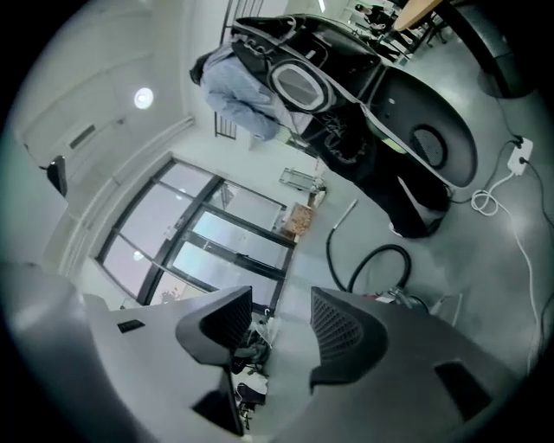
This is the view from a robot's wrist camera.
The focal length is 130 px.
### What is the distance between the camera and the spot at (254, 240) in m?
2.88m

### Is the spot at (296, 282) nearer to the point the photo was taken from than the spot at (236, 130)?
yes

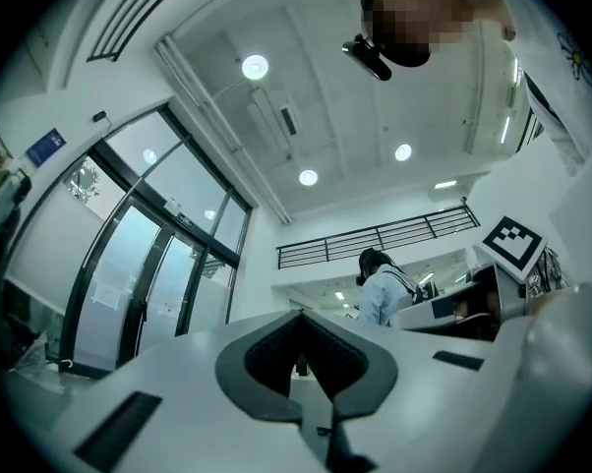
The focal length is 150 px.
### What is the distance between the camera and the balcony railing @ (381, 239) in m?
3.71m

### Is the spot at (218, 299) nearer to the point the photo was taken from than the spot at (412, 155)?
yes

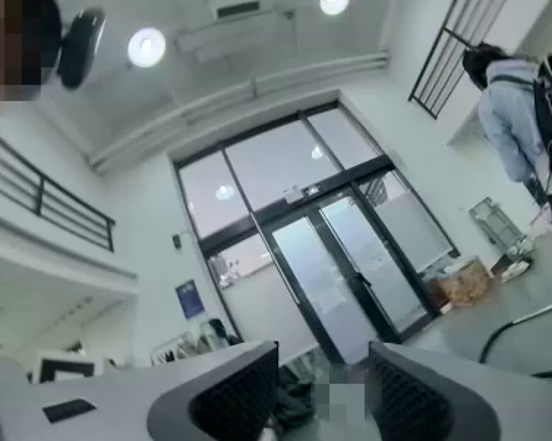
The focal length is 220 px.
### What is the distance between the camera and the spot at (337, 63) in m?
3.90m

